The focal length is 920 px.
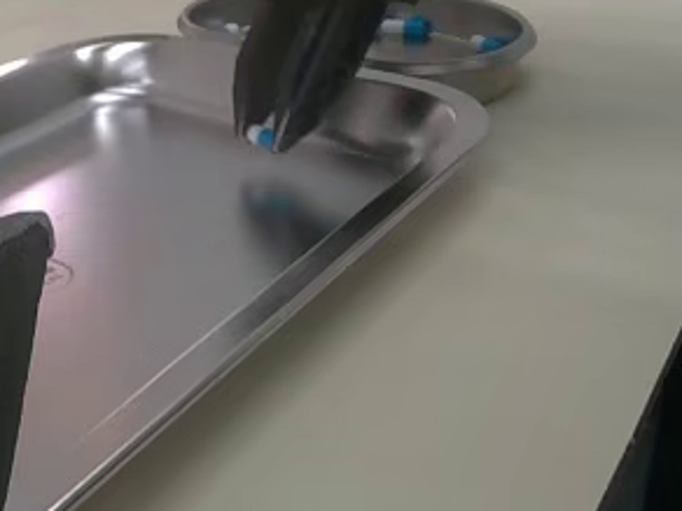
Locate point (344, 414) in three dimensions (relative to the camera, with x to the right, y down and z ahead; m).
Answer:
(0.001, 0.041, 0.247)

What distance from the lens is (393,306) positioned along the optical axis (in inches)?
11.35

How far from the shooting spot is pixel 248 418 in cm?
24.2

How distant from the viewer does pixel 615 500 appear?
22.6 cm

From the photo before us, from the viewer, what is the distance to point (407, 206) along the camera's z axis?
0.914ft

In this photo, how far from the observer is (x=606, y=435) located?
0.24 m

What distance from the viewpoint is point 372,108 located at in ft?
1.20

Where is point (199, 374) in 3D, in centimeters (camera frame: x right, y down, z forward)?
(-3.2, 2.7, 21.2)

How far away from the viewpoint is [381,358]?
268 mm

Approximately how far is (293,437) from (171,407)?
46 millimetres

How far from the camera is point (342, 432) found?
0.24 meters

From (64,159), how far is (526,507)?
0.787 ft

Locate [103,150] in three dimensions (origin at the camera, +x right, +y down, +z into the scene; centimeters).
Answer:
(-9.9, -4.4, 38.0)

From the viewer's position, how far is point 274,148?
349mm

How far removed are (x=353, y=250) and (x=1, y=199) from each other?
159 millimetres
